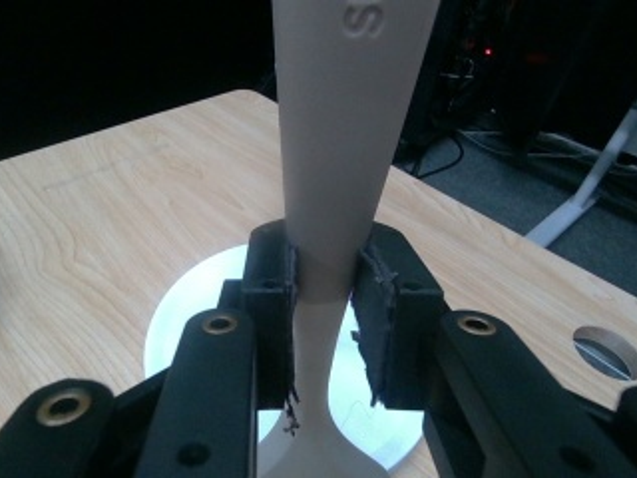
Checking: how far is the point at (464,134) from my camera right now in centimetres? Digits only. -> 189.0
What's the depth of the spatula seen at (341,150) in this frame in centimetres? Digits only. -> 7.1
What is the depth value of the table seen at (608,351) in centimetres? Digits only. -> 37.4
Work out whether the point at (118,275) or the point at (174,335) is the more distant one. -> point at (118,275)
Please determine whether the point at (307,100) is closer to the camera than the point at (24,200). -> Yes.
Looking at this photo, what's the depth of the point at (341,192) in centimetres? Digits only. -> 7.8
